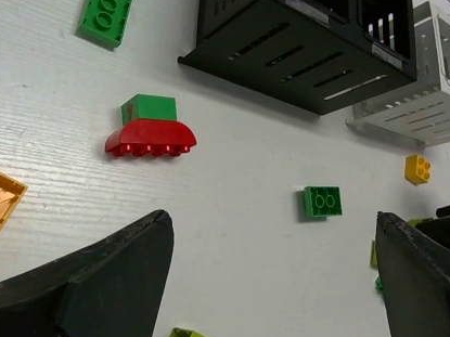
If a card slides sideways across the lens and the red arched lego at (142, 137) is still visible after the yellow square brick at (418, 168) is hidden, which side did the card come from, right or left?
Right
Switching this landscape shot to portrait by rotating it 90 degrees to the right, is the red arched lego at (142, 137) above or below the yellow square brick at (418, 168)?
Above
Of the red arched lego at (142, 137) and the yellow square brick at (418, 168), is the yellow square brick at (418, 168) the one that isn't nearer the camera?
Yes
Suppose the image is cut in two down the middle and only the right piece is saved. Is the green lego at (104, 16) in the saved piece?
No
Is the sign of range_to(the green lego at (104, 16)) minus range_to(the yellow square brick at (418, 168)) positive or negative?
Negative
